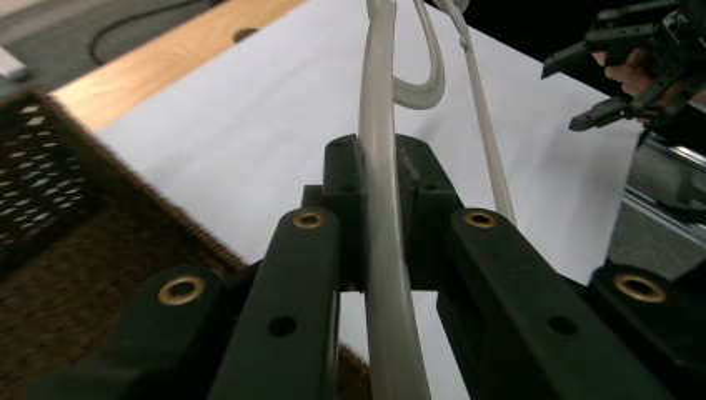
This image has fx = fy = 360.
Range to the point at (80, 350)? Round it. 26 centimeters
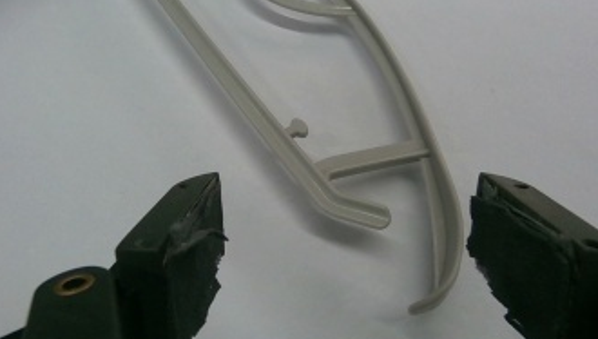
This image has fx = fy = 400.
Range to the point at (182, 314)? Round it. 7 centimeters
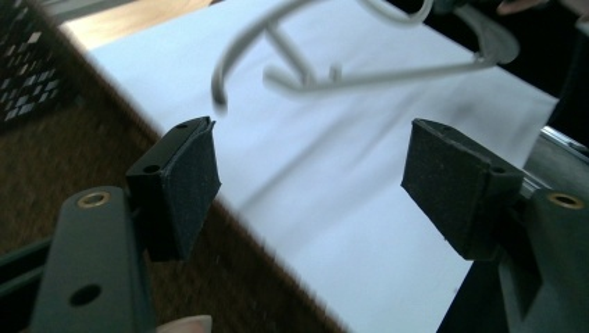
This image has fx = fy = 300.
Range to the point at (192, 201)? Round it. 9 centimeters
